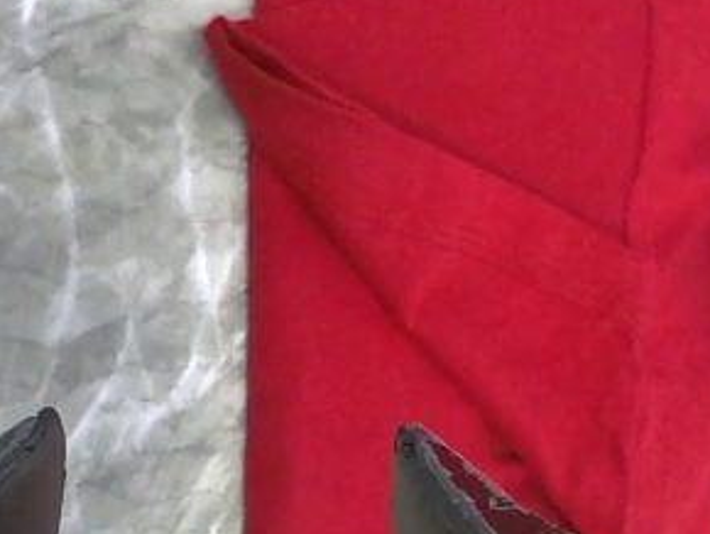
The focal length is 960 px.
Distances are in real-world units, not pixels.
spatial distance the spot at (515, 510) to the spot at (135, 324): 15.5 cm
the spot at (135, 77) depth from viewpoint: 23.1 cm
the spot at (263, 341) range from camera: 26.1 cm
